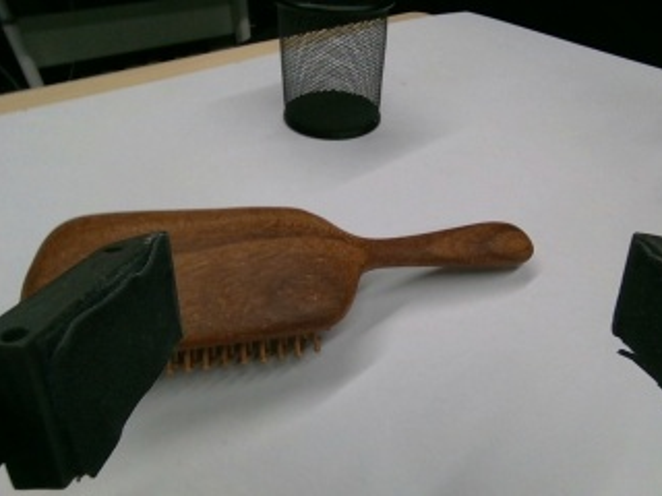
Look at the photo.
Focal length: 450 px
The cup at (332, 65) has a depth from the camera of 322 millimetres.
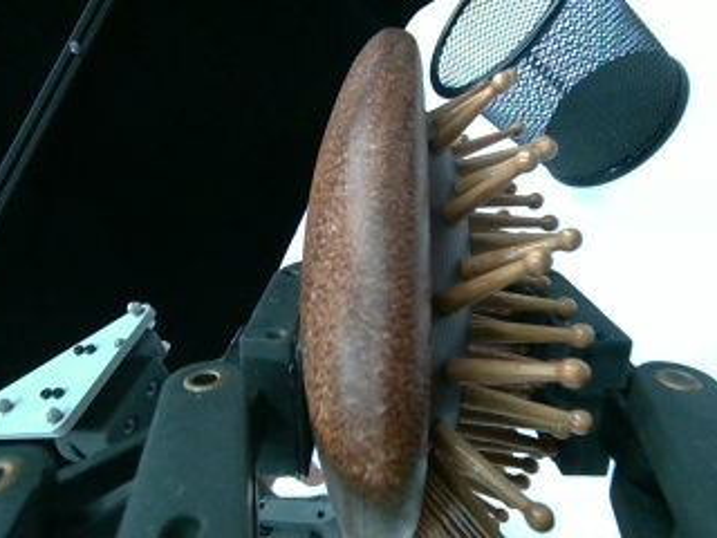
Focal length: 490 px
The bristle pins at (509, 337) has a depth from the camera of 80 millimetres.
